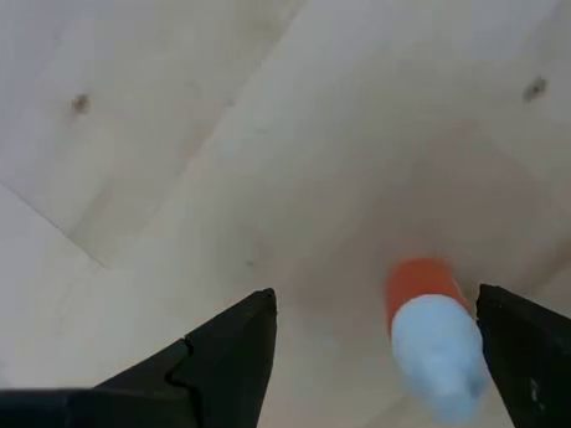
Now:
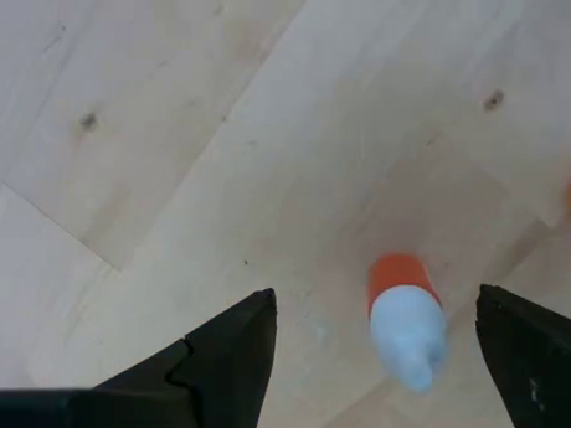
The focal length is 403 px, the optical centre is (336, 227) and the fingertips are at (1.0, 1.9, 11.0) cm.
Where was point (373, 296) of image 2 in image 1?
[394, 306]
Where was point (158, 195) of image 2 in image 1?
[153, 187]
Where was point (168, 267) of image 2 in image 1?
[161, 267]
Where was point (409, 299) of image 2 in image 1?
[439, 311]
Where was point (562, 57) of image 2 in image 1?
out of view
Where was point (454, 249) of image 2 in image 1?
[484, 255]
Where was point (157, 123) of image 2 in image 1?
[155, 107]
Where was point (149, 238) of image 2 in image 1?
[142, 235]
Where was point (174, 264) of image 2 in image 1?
[168, 264]
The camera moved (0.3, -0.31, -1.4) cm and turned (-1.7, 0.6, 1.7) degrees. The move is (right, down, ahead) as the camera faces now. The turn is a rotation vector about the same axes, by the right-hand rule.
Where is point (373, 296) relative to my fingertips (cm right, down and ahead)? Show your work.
Match in image 1: (394, 306)
Lens distortion: small
With the camera's turn undone = (394, 306) rotated by (1.7, -0.6, -1.7) degrees = (392, 292)
Shift in x = 392 - 373 = 19 px
Pixels from centre = 392 - 336 = 56 px
Depth = (focal length × move right - pixels from centre × move ahead) / shift = (403 × 0.3 - 56 × (-1.4)) / 19 = (120.9 - (-78.4)) / 19 = 199.3 / 19 = 10.5 cm
Right of the camera = (x - centre x) × depth / focal length = (373 - 336) × 10.5 / 403 = 1.0 cm
Down from the camera = (y - centre y) × depth / focal length = (296 - 227) × 10.5 / 403 = 1.8 cm
From the fingertips = (right, down, depth) - fingertips = (1.0, 1.8, 10.5) - (1.0, 1.9, 11.0) = (0.0, -0.1, -0.5) cm
Between the fingers? yes
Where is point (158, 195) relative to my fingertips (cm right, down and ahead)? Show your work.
Match in image 1: (153, 187)
Lens distortion: small
With the camera's turn undone = (153, 187) rotated by (1.7, -0.6, -1.7) degrees = (146, 180)
Shift in y = 180 - 195 = -15 px
Pixels from centre = 180 - 227 = -47 px
Depth = (focal length × move down - pixels from centre × move ahead) / shift = (403 × (-0.31) - (-47) × (-1.4)) / (-15) = (-124.93 - 65.8) / (-15) = -190.73 / (-15) = 12.7 cm
Right of the camera = (x - centre x) × depth / focal length = (158 - 336) × 12.7 / 403 = -5.6 cm
Down from the camera = (y - centre y) × depth / focal length = (195 - 227) × 12.7 / 403 = -1.0 cm
From the fingertips = (right, down, depth) - fingertips = (-5.6, -1.0, 12.7) - (1.0, 1.9, 11.0) = (-6.6, -2.9, 1.7) cm
Between the fingers? no
